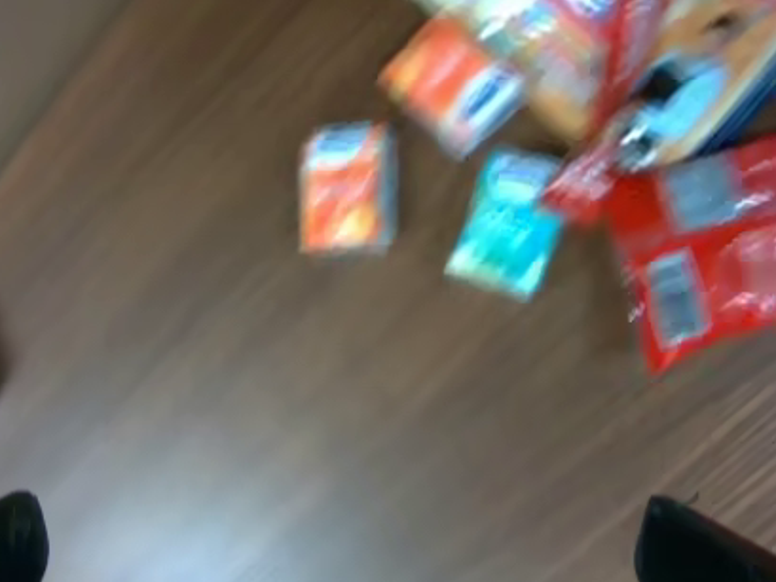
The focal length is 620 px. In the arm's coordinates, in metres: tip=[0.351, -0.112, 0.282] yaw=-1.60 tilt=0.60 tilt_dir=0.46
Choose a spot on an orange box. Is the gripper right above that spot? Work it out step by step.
Orange box: at (350, 207)
Going straight down, the gripper lands at: (492, 402)
Error right in the image ≈ -0.081 m
Error up in the image ≈ 0.119 m
Image right, in the arm's axes = (cos(yaw), sin(yaw)) = (cos(-1.60), sin(-1.60)) = (-0.029, -1.000)
Image up, in the arm's axes = (-sin(yaw), cos(yaw)) = (1.000, -0.029)
Move = error right · image right + error up · image up = -0.081 · (-0.029, -1.000) + 0.119 · (1.000, -0.029) = (0.121, 0.078) m
New position = tip + move = (0.351, -0.112) + (0.121, 0.078) = (0.472, -0.034) m
Distance to move = √(0.121² + 0.078²) = 0.144 m
Lined up (within 0.02 m)? 0.144 ≥ 0.02, so no
